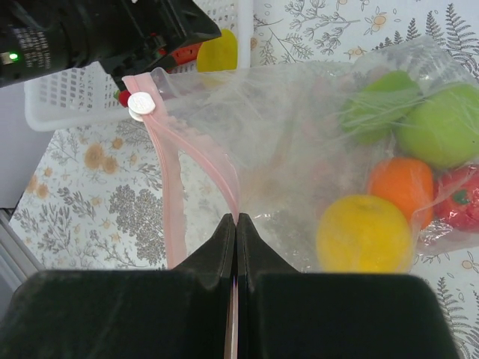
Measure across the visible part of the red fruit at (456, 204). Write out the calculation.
Actual size ≈ 5.7 cm
Opposite edges: (456, 169), (456, 228)
Size in pixels = 228 - 169 = 59 px
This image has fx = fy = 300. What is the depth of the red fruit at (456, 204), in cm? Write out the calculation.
Depth = focal length × actual size / size in pixels = 300 × 5.7 / 59 = 29.0 cm
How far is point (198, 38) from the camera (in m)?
0.267
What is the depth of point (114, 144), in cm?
49.1
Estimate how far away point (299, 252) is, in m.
0.358
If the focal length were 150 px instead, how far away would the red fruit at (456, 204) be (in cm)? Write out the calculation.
Depth = focal length × actual size / size in pixels = 150 × 5.7 / 59 = 14.5 cm
